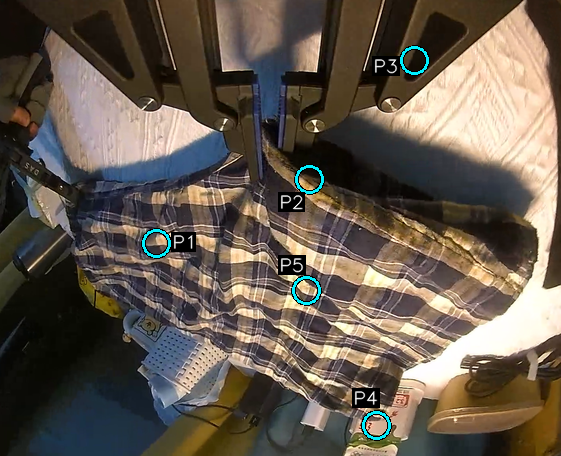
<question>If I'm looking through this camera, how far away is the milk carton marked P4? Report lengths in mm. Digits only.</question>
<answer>203</answer>
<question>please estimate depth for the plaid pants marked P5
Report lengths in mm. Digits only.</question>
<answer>162</answer>
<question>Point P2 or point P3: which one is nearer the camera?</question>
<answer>point P3</answer>
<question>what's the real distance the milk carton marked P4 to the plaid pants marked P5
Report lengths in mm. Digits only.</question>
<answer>220</answer>
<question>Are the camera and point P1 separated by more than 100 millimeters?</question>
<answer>Yes.</answer>
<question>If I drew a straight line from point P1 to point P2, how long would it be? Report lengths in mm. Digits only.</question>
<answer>165</answer>
